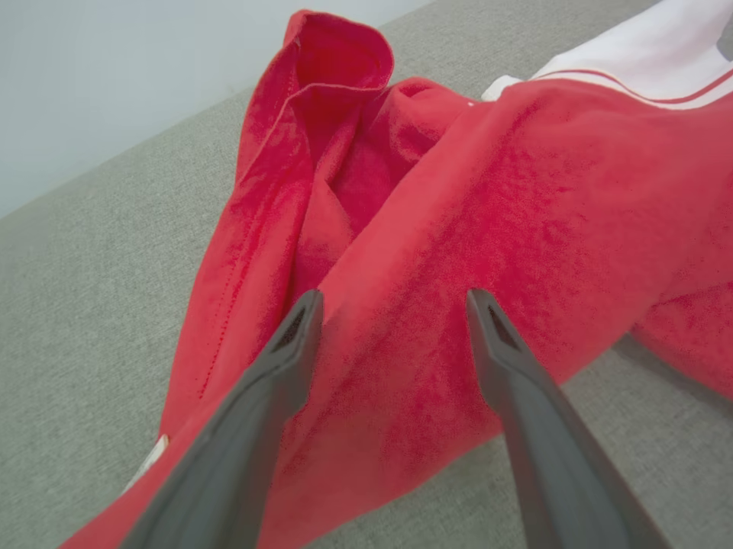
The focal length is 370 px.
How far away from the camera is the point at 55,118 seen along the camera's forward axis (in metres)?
0.409

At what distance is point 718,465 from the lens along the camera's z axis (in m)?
0.111

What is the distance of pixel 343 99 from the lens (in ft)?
0.579

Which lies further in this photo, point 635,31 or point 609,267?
point 635,31

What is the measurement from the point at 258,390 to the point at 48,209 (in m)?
0.288

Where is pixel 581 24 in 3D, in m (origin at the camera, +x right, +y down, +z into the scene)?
(0.146, -0.171, 0.242)

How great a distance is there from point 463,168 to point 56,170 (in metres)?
0.515

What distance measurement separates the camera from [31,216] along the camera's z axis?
26.9cm

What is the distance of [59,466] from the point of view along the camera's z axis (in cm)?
15.5

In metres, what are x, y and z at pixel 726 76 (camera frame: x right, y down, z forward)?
(0.186, -0.103, 0.174)

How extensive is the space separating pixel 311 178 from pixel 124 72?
37.1cm

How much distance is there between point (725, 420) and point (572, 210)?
95 mm

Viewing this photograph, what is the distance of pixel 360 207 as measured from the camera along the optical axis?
0.178 metres

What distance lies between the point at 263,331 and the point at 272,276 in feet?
0.078

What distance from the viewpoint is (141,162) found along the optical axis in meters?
0.272

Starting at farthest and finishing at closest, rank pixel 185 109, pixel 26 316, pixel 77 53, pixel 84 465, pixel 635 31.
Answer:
pixel 185 109, pixel 77 53, pixel 26 316, pixel 635 31, pixel 84 465

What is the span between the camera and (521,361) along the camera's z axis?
7.6cm

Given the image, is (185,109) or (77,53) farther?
(185,109)

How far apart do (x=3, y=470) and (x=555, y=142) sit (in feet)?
0.872

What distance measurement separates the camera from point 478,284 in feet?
0.386

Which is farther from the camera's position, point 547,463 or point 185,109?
point 185,109

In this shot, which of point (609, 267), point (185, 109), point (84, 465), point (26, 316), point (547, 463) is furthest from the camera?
point (185, 109)

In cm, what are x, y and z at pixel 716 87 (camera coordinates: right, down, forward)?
(17.7, -9.6, 17.1)
